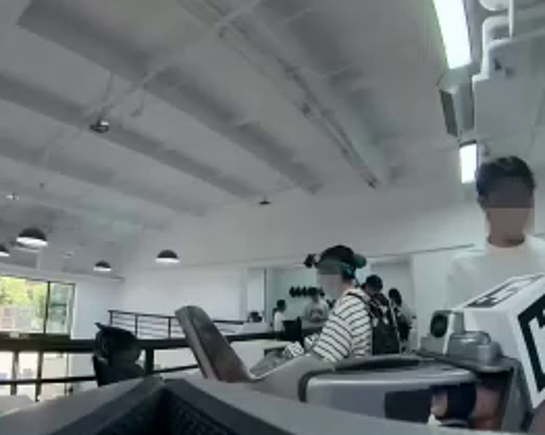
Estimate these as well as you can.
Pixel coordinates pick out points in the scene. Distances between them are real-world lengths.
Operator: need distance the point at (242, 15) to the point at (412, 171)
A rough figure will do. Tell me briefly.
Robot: About 4.7 m.
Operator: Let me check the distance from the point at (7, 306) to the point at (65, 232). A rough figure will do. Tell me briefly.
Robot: That's roughly 1.9 m.
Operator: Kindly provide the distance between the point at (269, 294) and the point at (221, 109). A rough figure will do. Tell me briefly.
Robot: Best guess: 3.7 m.
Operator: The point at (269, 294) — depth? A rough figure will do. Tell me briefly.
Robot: It's roughly 6.2 m from the lens.
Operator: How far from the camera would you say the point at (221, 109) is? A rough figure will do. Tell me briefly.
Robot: Looks like 4.0 m.
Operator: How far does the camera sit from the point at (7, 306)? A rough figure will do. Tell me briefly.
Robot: The point at (7, 306) sits about 4.1 m away.
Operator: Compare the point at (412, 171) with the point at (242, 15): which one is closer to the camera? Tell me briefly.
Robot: The point at (242, 15), I think.
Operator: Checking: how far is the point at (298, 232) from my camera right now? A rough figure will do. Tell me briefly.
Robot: Roughly 6.5 m.
